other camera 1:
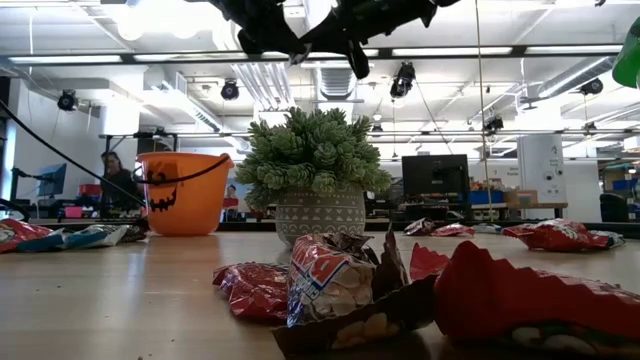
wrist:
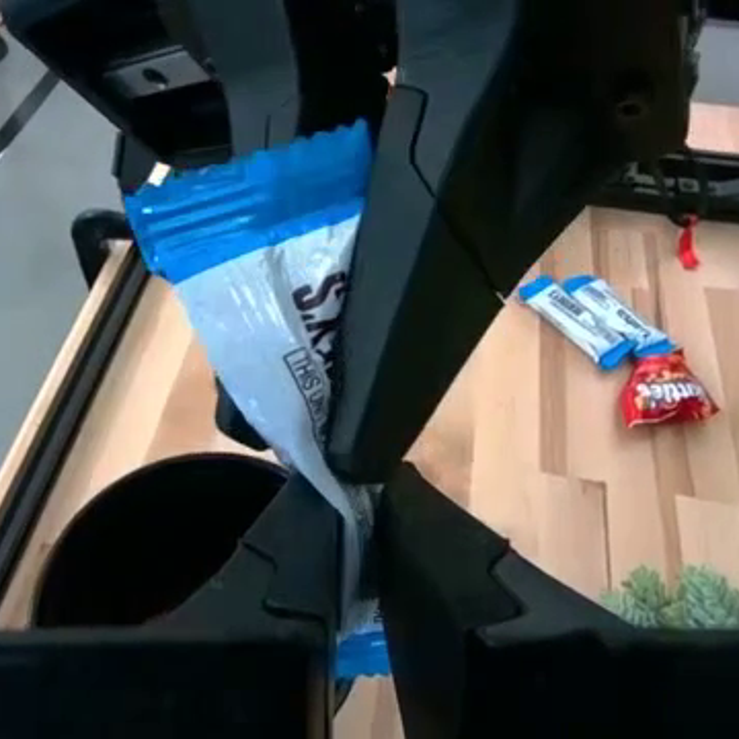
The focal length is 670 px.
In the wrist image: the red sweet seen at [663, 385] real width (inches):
2.2
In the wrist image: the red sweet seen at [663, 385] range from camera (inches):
17.7
